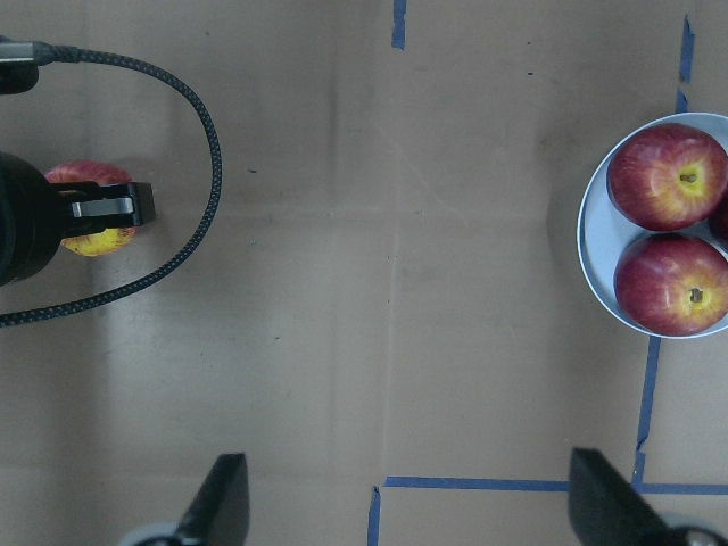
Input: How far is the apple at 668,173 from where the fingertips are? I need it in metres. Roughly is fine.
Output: About 0.31 m.
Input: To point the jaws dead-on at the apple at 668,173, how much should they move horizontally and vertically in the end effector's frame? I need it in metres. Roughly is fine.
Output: 0.20 m to the right; 0.11 m up.
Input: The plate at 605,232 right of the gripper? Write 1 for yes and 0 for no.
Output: 1
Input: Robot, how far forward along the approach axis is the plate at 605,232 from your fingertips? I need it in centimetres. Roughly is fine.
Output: About 28 cm.
